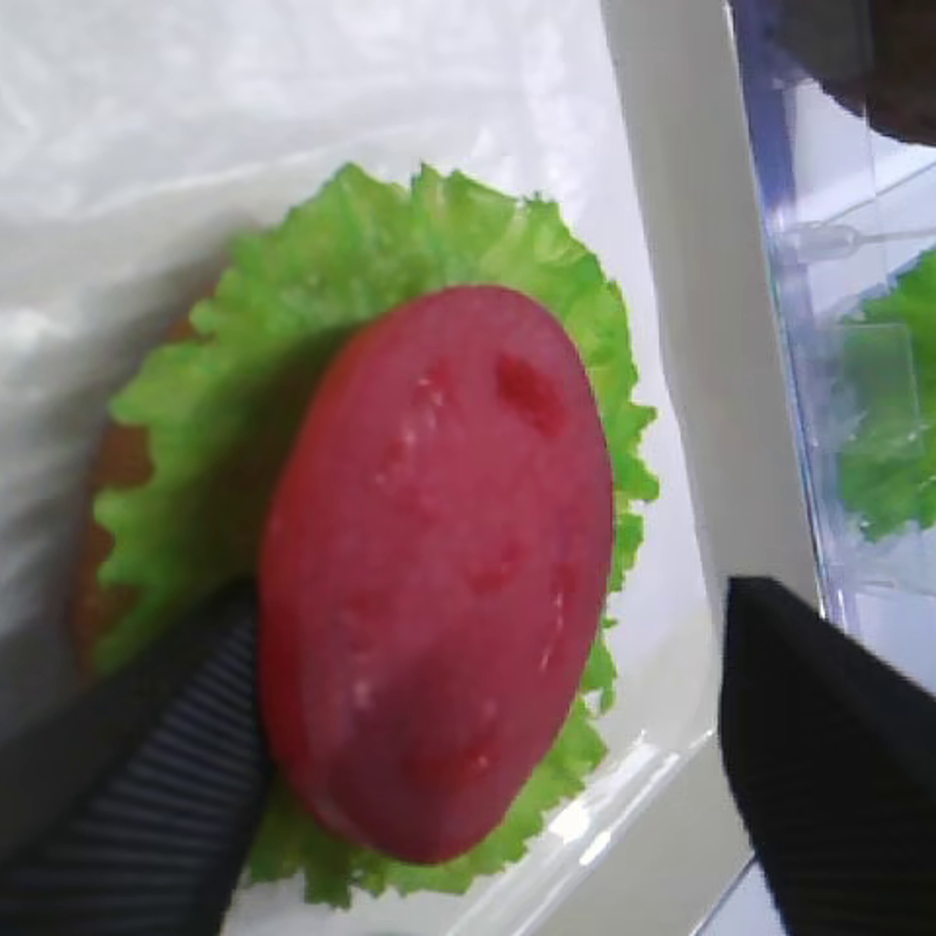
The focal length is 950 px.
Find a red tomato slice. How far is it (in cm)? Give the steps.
Position in the image: (437, 546)
Opposite edges: (345, 836), (524, 298)
Apparent span = √((524 − 345)² + (836 − 298)²) = 567 px
Physical span ≈ 8.1 cm
Distance from the camera = focal length × physical span ÷ apparent span = 950 × 8.1 ÷ 567 = 13.6 cm
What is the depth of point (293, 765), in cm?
11.6
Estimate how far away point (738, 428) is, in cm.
23.9
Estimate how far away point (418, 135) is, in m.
0.173
